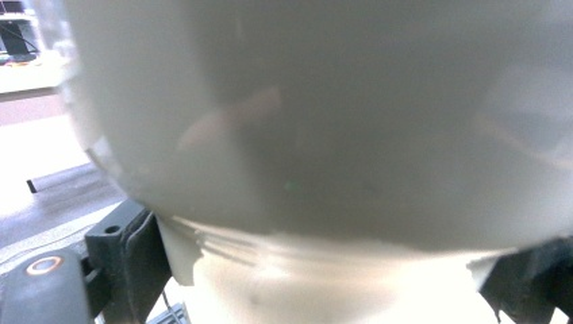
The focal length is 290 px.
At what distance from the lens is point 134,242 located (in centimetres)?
6.8

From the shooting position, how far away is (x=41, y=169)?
48.86 inches

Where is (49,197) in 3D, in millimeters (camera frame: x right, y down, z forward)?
(-1388, 214, 1707)

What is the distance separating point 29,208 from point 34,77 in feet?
2.816

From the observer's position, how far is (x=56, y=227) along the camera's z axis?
1459mm

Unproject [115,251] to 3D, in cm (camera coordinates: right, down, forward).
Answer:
(-3.8, 2.0, 6.5)

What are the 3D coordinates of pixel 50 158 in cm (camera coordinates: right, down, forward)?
(-101.4, -1.2, 125.3)

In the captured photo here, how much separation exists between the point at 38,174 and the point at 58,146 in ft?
0.470

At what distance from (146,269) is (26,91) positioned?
1475mm

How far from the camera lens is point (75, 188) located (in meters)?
1.800

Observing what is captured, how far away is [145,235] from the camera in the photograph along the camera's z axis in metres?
0.071

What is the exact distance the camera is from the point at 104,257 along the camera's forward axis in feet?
0.214

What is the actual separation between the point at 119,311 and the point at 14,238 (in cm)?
184.8

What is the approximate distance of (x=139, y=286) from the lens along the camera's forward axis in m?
0.070

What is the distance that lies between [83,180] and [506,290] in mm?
2282

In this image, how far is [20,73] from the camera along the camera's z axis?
3.679ft

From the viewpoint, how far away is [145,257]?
0.071 m
